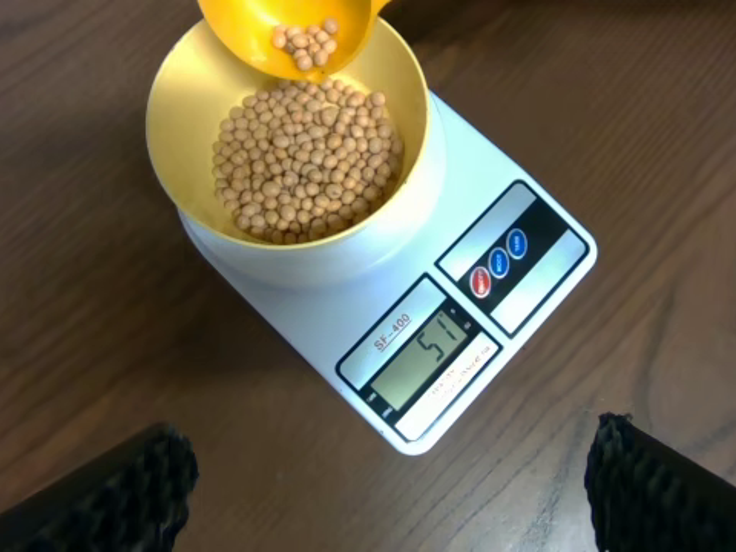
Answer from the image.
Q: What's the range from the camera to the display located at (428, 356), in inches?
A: around 9.8 in
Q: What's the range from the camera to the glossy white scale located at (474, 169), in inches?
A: around 10.5 in
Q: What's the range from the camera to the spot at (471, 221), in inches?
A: around 10.3 in
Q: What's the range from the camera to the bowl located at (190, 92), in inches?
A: around 9.1 in
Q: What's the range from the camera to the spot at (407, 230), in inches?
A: around 9.7 in
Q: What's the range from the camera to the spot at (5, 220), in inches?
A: around 11.6 in
